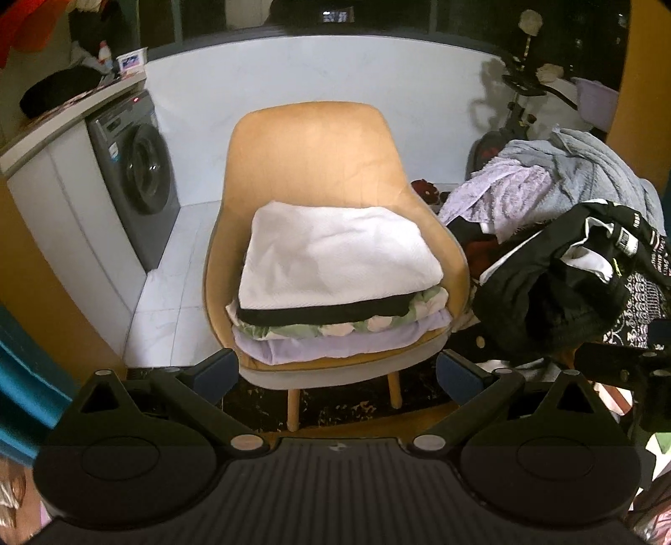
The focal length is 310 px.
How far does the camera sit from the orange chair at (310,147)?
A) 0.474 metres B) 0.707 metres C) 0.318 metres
B
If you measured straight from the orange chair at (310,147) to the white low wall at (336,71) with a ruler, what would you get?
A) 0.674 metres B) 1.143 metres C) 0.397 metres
B
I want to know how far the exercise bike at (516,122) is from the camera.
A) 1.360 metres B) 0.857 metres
A
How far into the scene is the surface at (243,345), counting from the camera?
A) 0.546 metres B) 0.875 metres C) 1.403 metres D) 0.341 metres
A
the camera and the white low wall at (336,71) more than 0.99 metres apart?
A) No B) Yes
B
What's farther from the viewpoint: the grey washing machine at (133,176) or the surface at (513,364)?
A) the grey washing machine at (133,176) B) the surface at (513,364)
A
